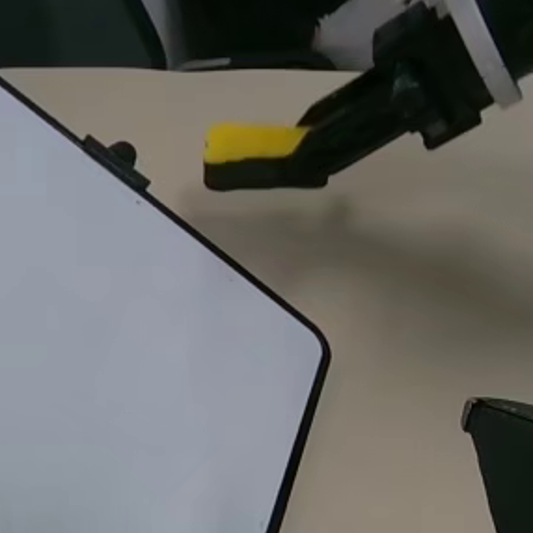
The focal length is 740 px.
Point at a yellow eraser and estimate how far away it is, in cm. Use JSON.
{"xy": [233, 142], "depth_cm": 39.5}
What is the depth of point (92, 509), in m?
0.21
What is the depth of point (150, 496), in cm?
22.7
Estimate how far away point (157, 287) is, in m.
0.28
